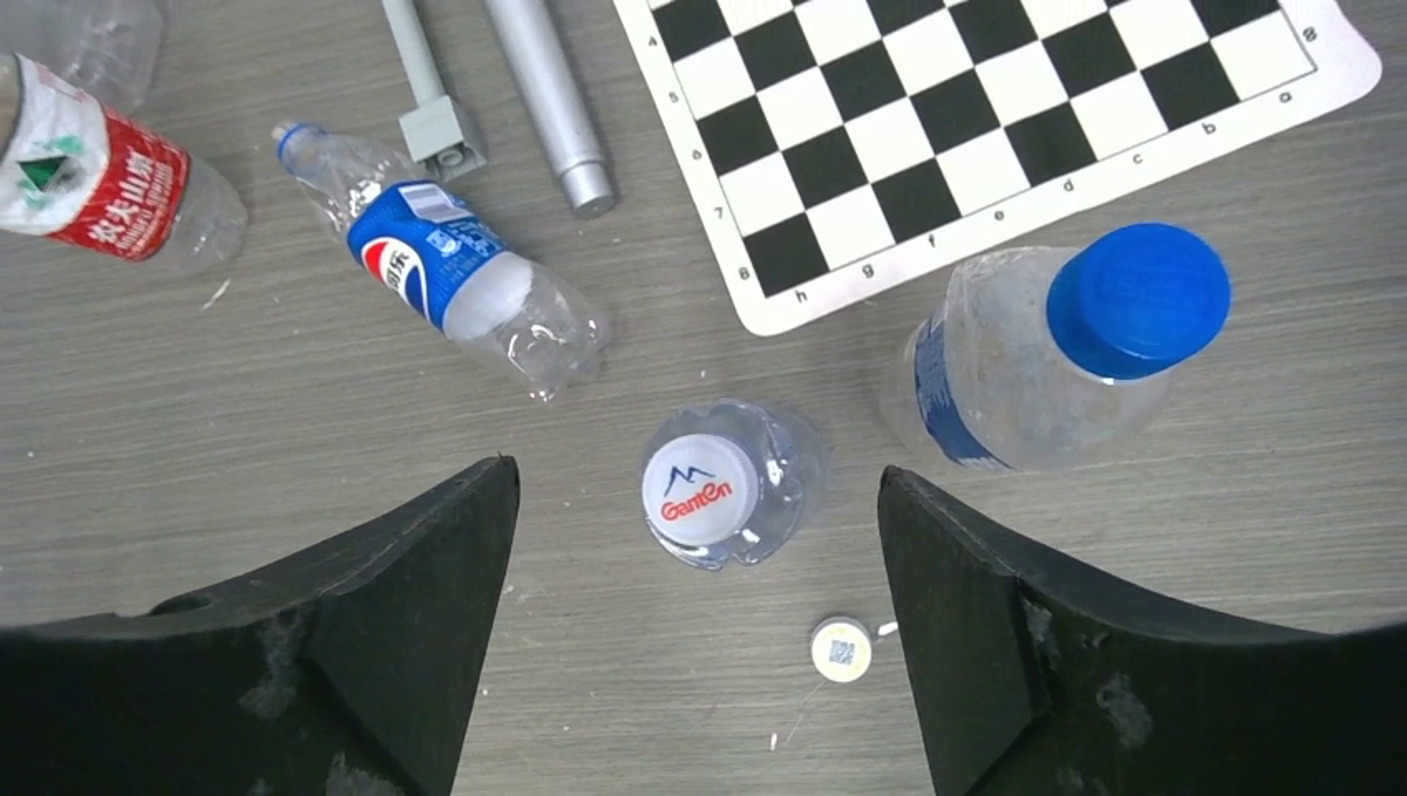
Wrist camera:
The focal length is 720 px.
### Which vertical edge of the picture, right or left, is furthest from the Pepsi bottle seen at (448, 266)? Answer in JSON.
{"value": "right"}

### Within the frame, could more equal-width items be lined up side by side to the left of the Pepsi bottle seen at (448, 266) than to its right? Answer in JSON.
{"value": "no"}

